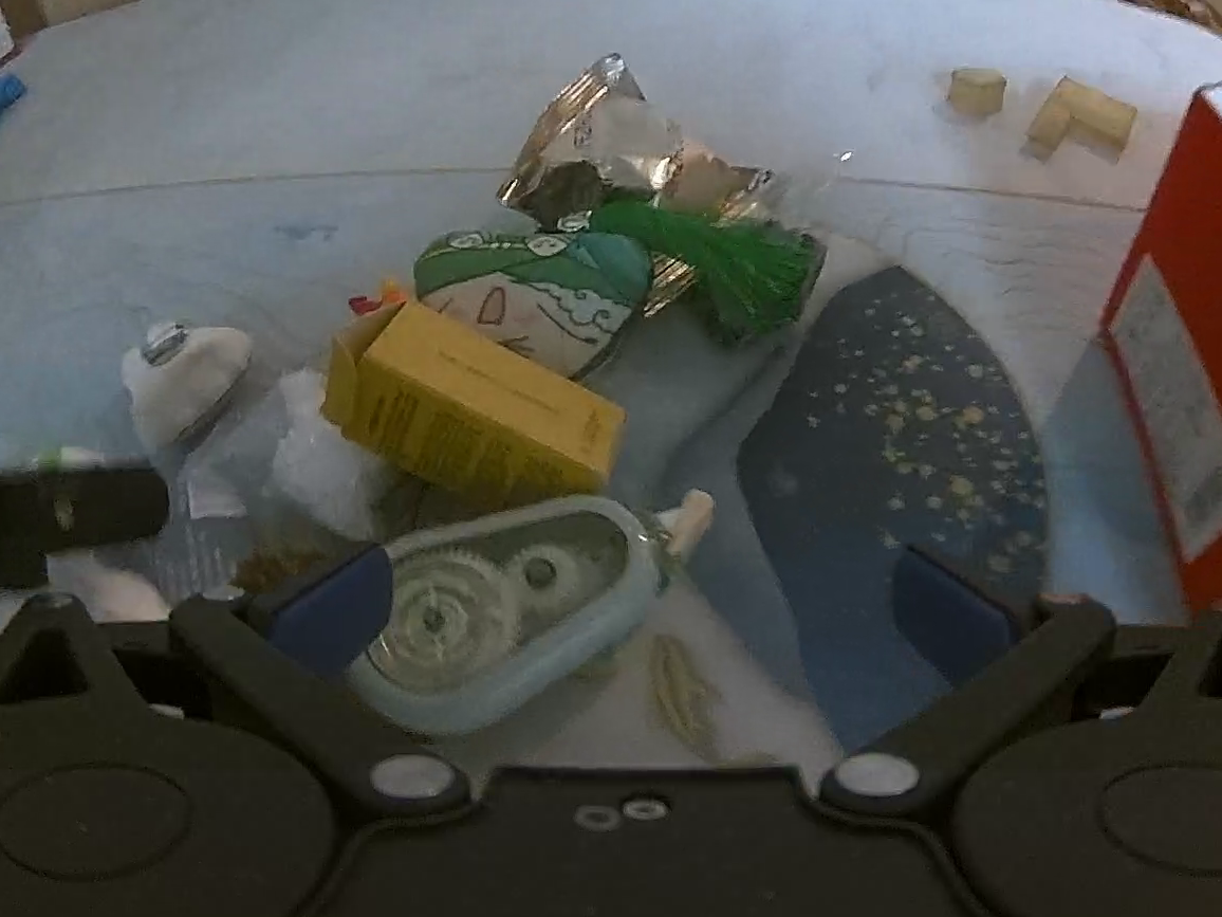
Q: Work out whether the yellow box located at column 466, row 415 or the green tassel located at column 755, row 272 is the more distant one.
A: The green tassel.
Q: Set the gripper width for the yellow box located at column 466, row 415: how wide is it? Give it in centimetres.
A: 4.2 centimetres.
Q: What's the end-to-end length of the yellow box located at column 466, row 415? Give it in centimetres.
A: 8.1 centimetres.
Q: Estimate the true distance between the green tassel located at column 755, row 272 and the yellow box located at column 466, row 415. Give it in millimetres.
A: 95 millimetres.
